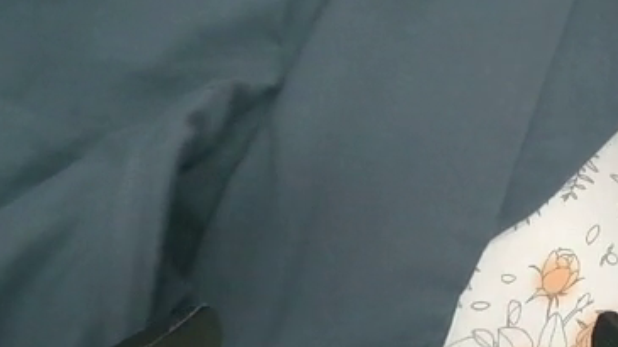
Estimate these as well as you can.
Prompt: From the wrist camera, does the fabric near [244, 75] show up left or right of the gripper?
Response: Going by the photo, left.

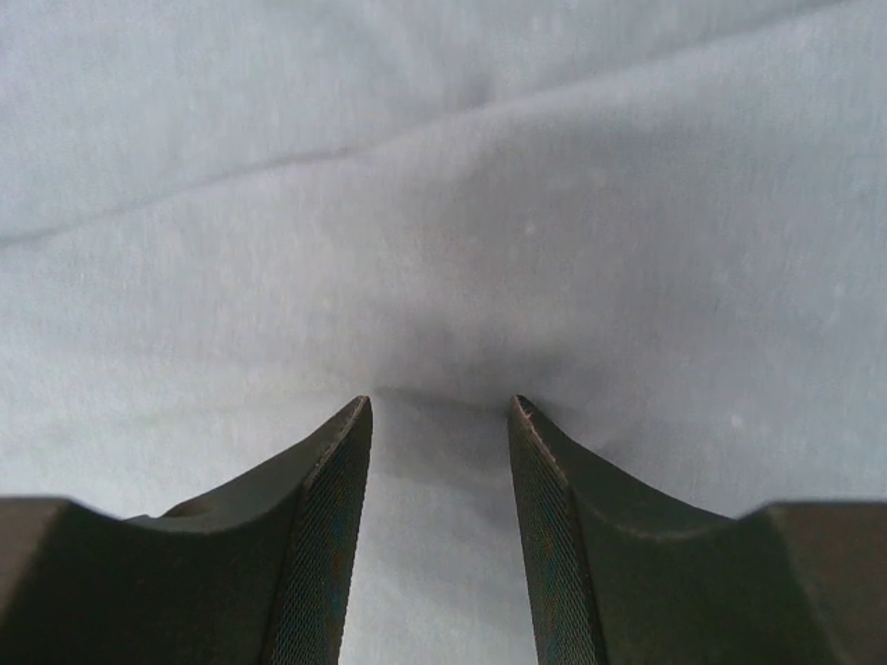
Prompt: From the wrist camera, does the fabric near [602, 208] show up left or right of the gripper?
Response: Going by the photo, right.

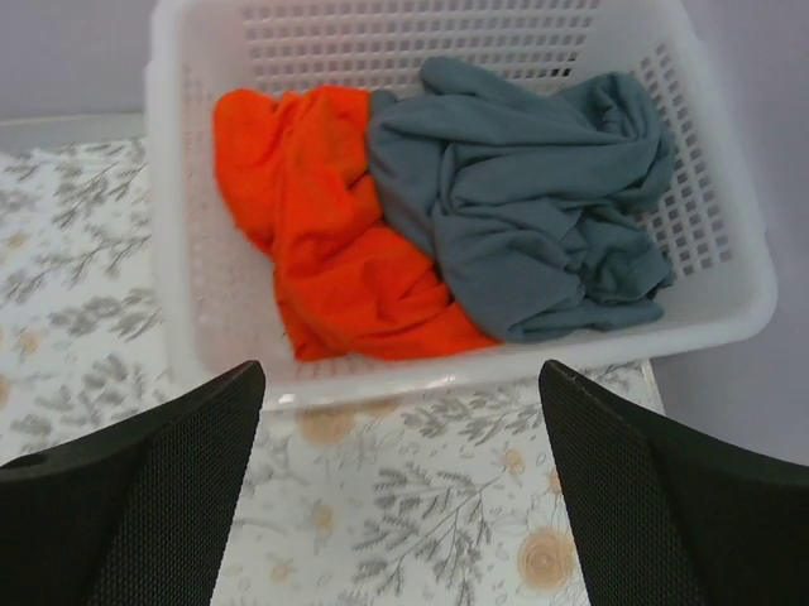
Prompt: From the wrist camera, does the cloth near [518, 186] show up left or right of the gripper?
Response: Going by the photo, right.

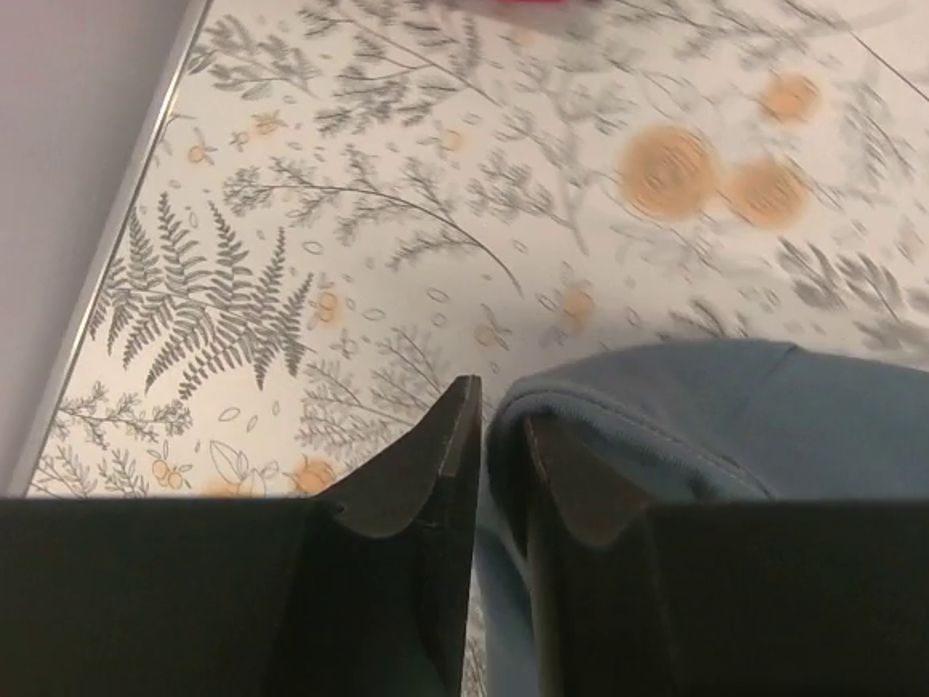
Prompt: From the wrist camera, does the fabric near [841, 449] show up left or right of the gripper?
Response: Going by the photo, right.

